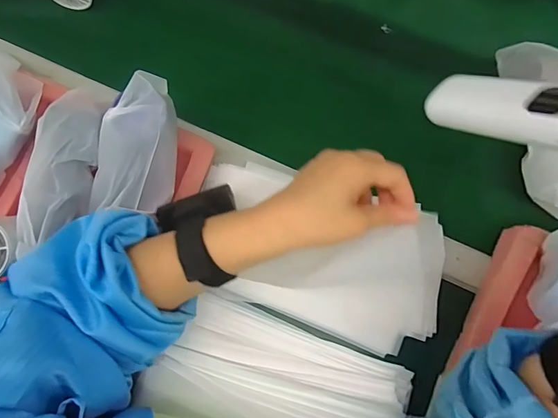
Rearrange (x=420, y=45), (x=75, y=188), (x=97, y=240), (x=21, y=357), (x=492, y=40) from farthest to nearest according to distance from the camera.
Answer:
(x=492, y=40), (x=420, y=45), (x=75, y=188), (x=97, y=240), (x=21, y=357)

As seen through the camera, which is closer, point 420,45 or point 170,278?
point 170,278

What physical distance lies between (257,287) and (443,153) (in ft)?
0.884

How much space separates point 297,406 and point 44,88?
1.329 feet

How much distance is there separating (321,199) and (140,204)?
17.4cm

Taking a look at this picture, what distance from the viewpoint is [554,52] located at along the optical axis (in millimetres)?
462

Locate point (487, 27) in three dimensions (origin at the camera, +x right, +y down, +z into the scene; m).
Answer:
(0.312, -0.279, 0.636)

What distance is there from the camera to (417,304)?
1.423 feet

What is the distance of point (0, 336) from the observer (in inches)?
9.37

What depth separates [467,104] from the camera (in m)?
0.282

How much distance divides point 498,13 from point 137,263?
636 mm

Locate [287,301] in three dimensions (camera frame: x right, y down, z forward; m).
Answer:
(0.005, 0.091, 0.421)

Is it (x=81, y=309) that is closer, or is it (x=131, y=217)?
(x=81, y=309)

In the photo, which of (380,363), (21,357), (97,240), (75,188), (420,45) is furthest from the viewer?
(420,45)

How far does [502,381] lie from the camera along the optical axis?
30.2 centimetres

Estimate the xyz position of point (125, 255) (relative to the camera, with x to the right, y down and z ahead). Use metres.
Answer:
(-0.120, 0.035, 0.303)

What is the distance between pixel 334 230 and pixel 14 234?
26.4cm

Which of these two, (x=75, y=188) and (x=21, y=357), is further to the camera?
(x=75, y=188)

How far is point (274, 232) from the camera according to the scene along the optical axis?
30.2 centimetres

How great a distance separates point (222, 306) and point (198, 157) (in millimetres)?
152

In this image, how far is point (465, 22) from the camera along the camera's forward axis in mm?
634

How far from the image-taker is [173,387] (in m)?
0.367

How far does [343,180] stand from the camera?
1.028ft
